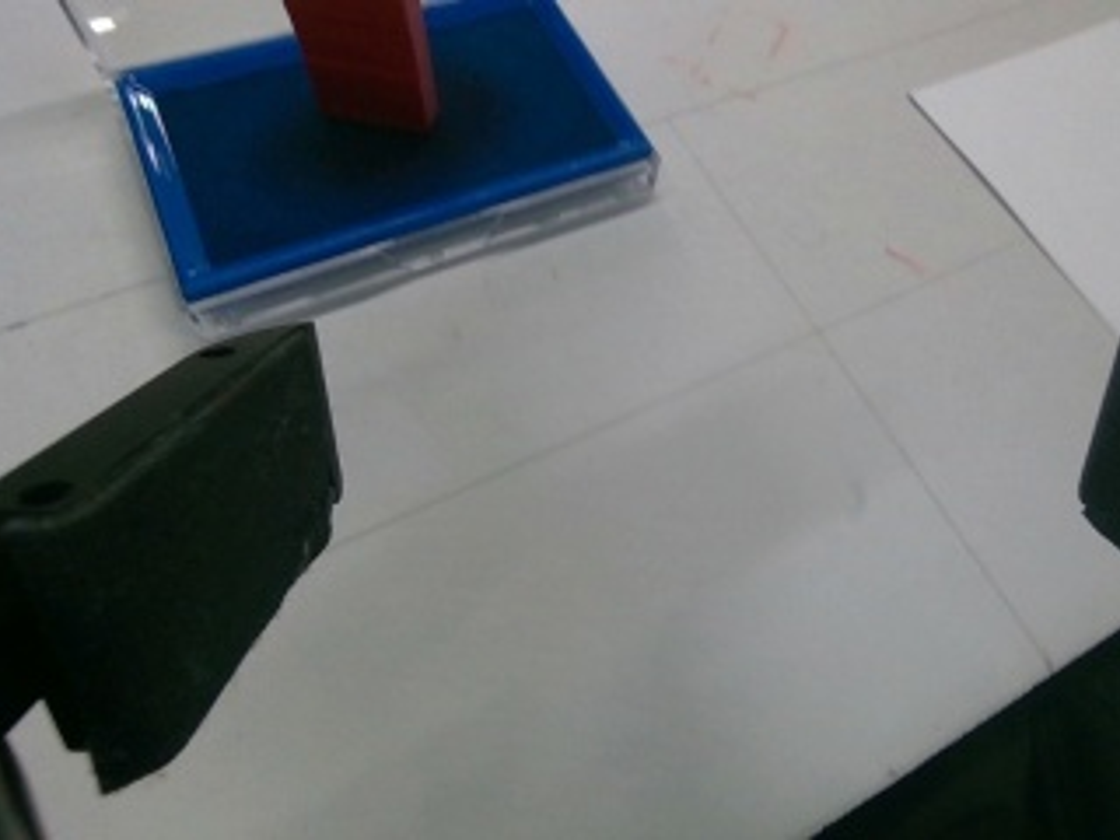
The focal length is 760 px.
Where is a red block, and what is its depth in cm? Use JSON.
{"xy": [362, 36], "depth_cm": 19.7}
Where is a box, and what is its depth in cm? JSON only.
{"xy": [316, 208], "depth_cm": 20.5}
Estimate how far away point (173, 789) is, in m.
0.156
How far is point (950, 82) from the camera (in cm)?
27.4
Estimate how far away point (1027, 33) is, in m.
0.291
